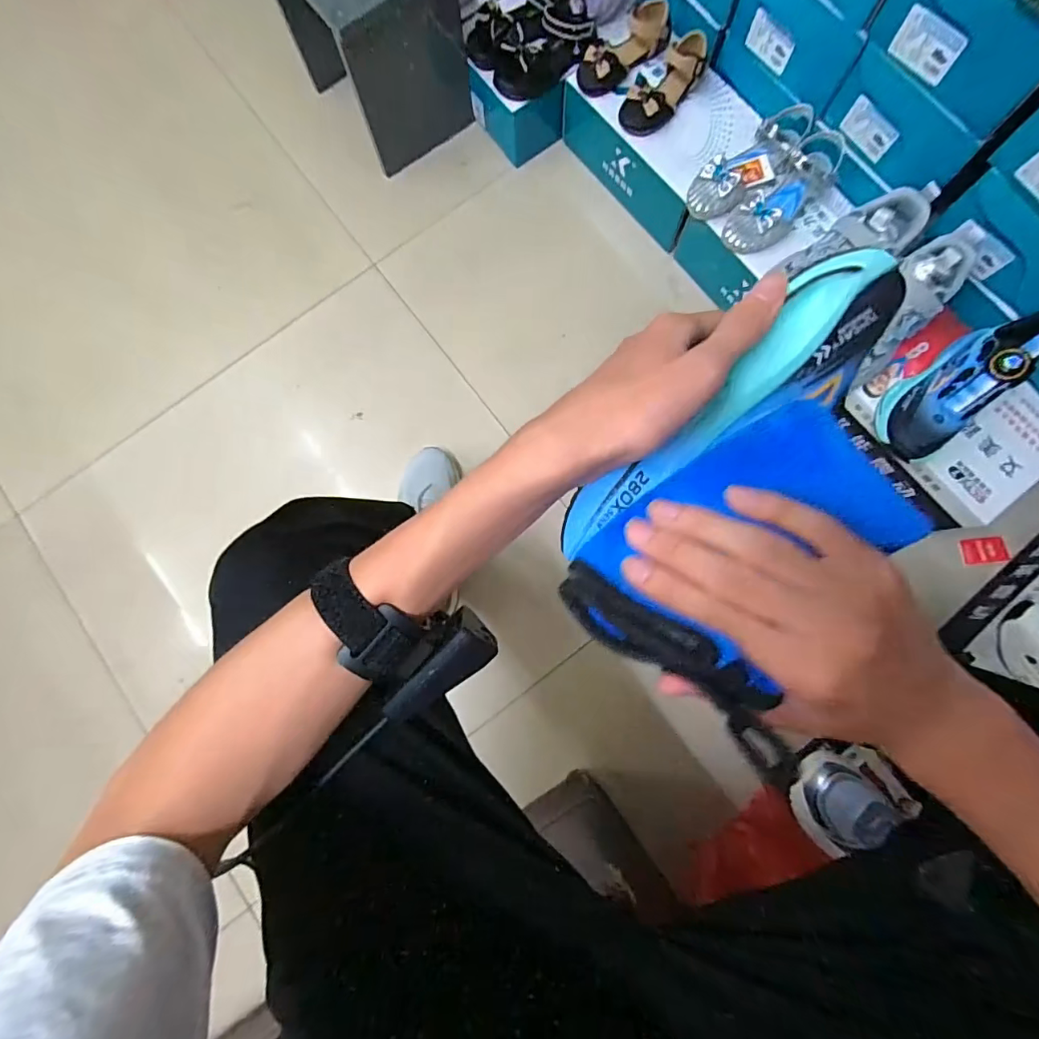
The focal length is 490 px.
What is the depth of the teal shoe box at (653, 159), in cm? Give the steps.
Opposite edges: (565, 87), (685, 209)
True size: about 30.7 cm
Size in the image = sqrt((685 - 565)^2 + (209 - 87)^2) = 171 px
Distance = focal length * true size / size in the image = 490 * 30.7 / 171 = 88.0 cm
